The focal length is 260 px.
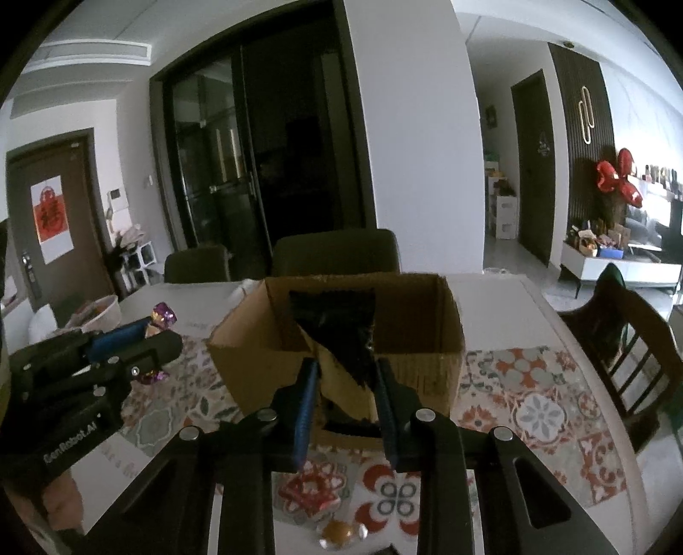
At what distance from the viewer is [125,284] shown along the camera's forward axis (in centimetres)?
166.5

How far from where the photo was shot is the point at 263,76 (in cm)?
115.8

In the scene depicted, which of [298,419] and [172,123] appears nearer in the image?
[298,419]

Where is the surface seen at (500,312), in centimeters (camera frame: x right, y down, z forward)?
(30.1, 3.6, 45.2)

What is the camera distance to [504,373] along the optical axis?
31.9cm

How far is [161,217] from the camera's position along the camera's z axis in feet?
5.306

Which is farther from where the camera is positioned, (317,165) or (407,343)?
(317,165)

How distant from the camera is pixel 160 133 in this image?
1325mm

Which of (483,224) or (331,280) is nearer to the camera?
(331,280)

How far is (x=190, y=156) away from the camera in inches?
57.91

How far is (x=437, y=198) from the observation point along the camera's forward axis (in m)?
1.229

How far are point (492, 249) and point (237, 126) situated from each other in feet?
9.346

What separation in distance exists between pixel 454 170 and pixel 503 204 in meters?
2.242

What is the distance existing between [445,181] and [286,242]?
908 millimetres

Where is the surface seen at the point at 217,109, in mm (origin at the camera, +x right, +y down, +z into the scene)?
(-856, -1227, 1279)

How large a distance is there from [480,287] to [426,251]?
0.868m

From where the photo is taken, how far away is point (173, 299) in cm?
73.5
